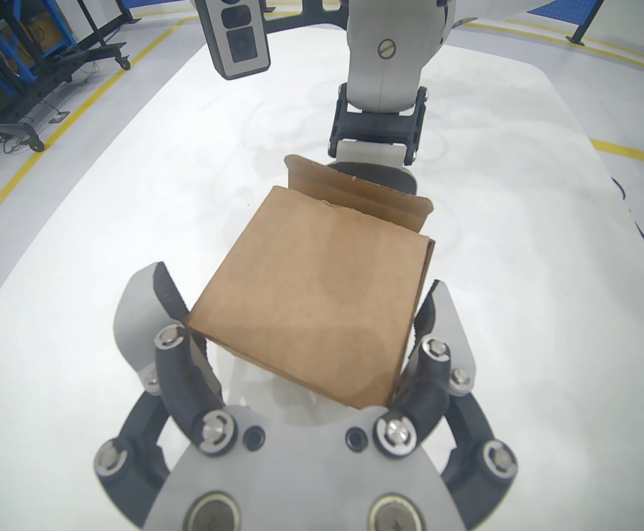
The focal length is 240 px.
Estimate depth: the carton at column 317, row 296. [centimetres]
9.4 cm
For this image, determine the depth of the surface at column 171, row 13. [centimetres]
227.4 cm
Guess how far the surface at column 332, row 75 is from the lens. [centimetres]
33.1 cm
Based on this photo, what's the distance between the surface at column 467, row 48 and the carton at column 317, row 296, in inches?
103.3 in
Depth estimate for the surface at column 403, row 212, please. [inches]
4.6 in
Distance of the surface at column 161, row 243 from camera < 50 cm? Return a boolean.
true
